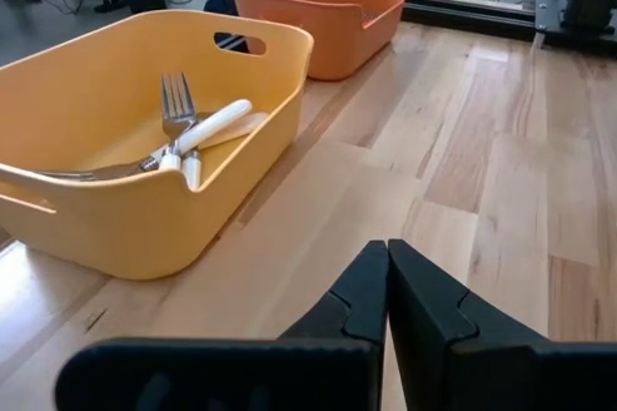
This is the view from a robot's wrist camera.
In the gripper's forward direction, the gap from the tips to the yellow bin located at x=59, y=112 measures 163 mm.
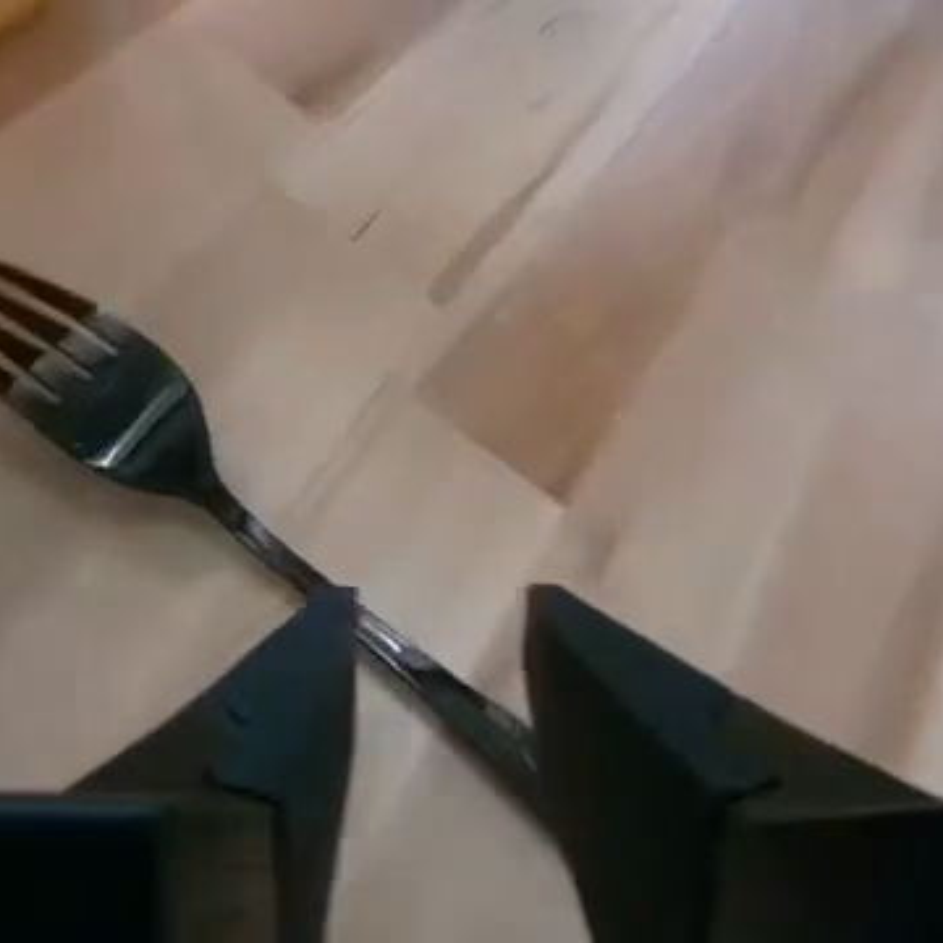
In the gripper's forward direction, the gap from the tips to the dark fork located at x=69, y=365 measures 48 mm.
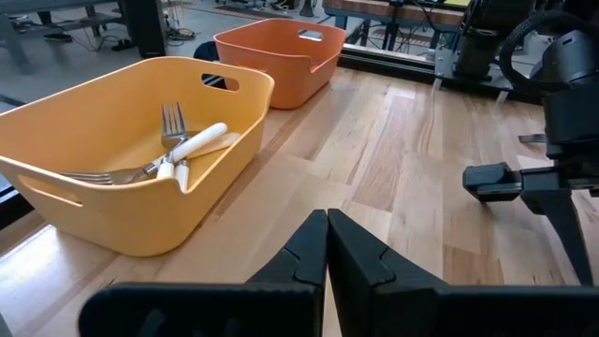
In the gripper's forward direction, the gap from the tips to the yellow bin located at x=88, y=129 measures 164 mm.
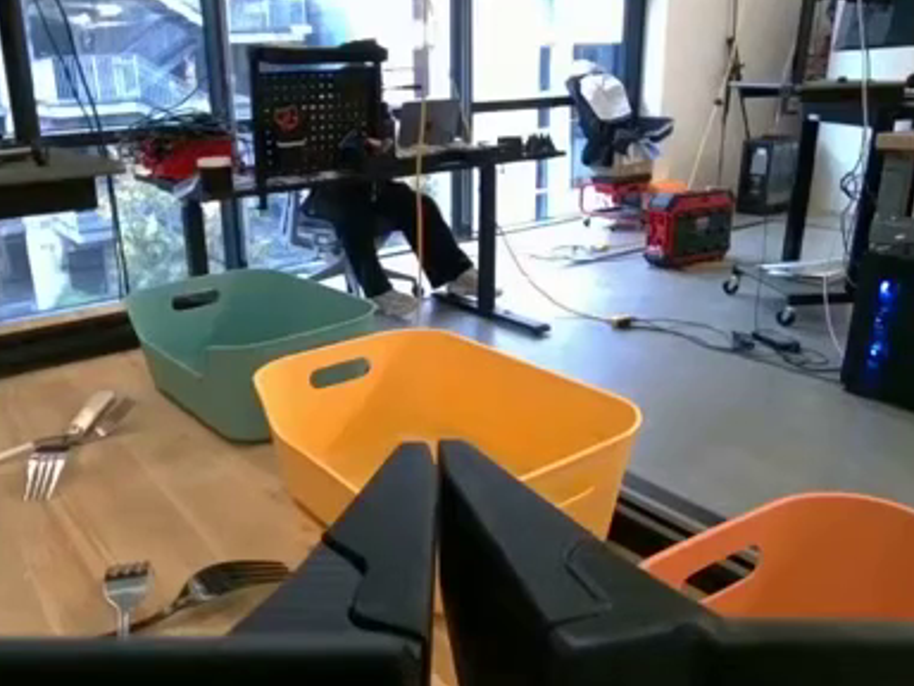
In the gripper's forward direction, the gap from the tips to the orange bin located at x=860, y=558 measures 156 mm.
